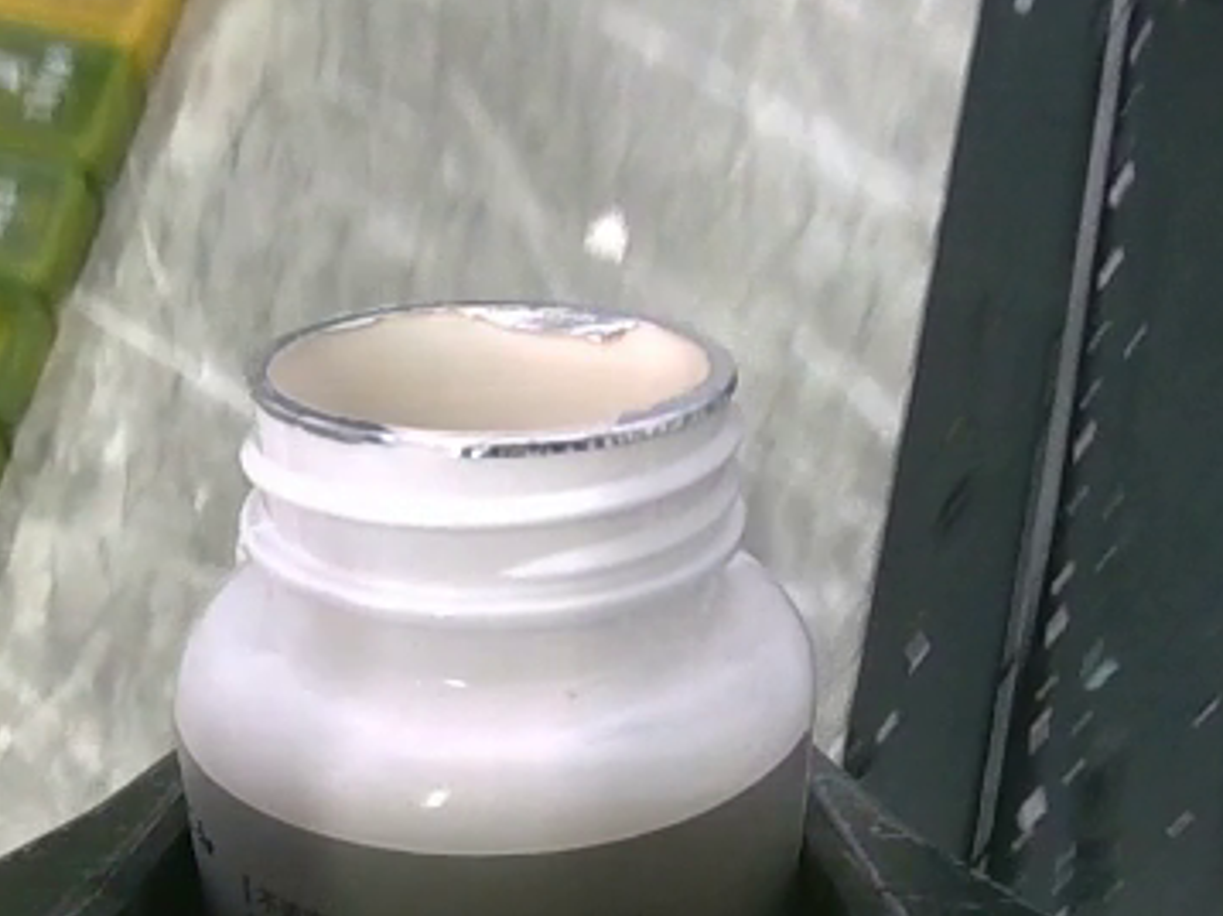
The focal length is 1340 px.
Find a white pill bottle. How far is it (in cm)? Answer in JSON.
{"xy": [497, 698], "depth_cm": 8.5}
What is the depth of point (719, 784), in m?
0.089
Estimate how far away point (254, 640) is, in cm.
9.2
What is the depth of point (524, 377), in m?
0.098
